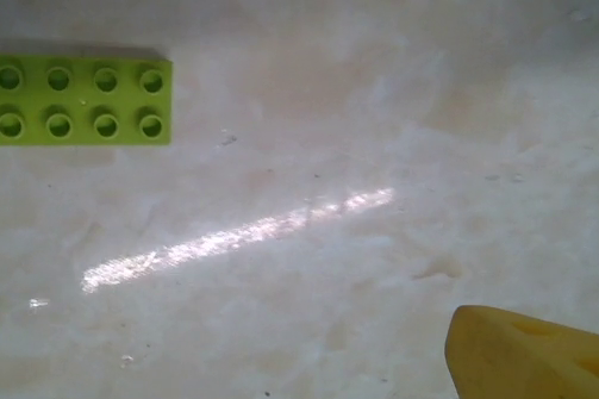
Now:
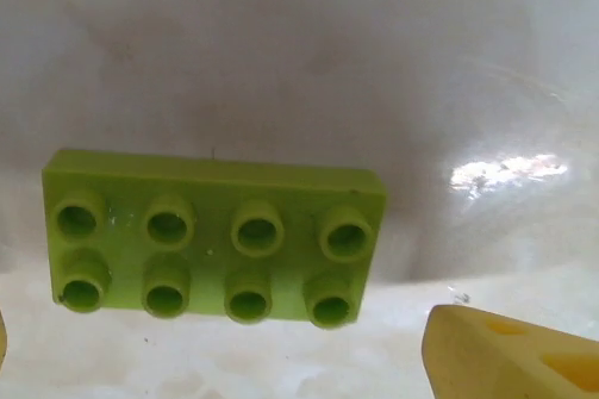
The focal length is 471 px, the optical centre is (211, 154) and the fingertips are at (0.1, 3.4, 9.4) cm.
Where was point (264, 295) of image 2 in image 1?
[115, 120]
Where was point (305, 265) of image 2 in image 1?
[135, 101]
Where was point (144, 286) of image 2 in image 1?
[47, 118]
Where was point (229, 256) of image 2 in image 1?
[93, 96]
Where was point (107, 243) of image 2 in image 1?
[26, 92]
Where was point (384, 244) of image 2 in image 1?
[177, 98]
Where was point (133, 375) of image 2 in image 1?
[42, 215]
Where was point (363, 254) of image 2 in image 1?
[163, 92]
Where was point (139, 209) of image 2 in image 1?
[43, 70]
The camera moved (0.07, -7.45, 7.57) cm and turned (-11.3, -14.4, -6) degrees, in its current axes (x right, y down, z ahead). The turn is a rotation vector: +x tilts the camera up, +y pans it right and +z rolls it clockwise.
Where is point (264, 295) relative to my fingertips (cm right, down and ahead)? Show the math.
Same point in image 1: (115, 120)
Lens distortion: small
With the camera's turn undone = (115, 120) rotated by (11.3, 14.4, 6) degrees = (243, 21)
Shift in y = 21 - 295 = -274 px
Pixels from centre = 21 - 154 = -133 px
Depth = (focal length * move down - pixels from centre * move ahead) / shift = (471 * (-7.45) - (-133) * 7.57) / (-274) = (-3508.95 - (-1006.81)) / (-274) = -2502.14 / (-274) = 9.1 cm
Right of the camera = (x - centre x) * depth / focal length = (264 - 211) * 9.1 / 471 = 1.0 cm
Down from the camera = (y - centre y) * depth / focal length = (295 - 154) * 9.1 / 471 = 2.7 cm
From the fingertips = (right, down, depth) - fingertips = (1.0, 2.7, 9.1) - (0.1, 3.4, 9.4) = (0.9, -0.7, -0.3) cm
Between the fingers? yes
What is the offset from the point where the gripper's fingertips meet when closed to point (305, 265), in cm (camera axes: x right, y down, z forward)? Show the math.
Same point in image 1: (135, 101)
Lens distortion: small
With the camera's turn undone = (135, 101) rotated by (11.3, 14.4, 6) degrees = (265, 2)
Shift in y = 2 - 265 = -263 px
Pixels from centre = 2 - 154 = -152 px
Depth = (focal length * move down - pixels from centre * move ahead) / shift = (471 * (-7.45) - (-152) * 7.57) / (-263) = (-3508.95 - (-1150.64)) / (-263) = -2358.31 / (-263) = 9.0 cm
Right of the camera = (x - centre x) * depth / focal length = (305 - 211) * 9.0 / 471 = 1.8 cm
Down from the camera = (y - centre y) * depth / focal length = (265 - 154) * 9.0 / 471 = 2.1 cm
From the fingertips = (right, down, depth) - fingertips = (1.8, 2.1, 9.0) - (0.1, 3.4, 9.4) = (1.7, -1.3, -0.4) cm
Between the fingers? maybe
